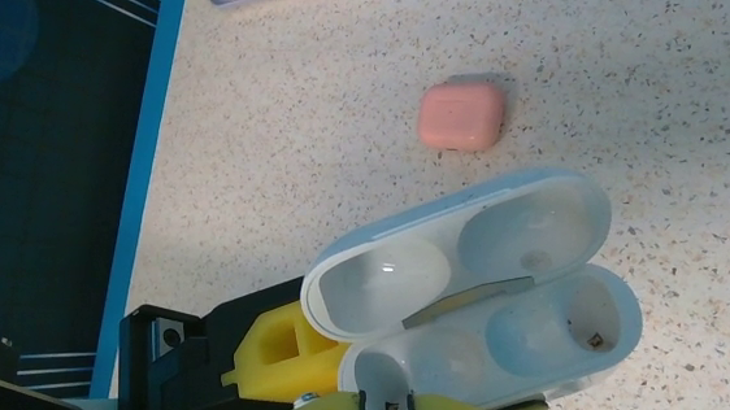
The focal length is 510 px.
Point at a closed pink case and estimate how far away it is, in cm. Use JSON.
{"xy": [461, 117], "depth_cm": 32.7}
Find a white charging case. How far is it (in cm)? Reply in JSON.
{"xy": [483, 291], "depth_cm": 9.8}
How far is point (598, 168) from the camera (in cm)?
29.1
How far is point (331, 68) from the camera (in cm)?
43.7
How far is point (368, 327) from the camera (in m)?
0.101
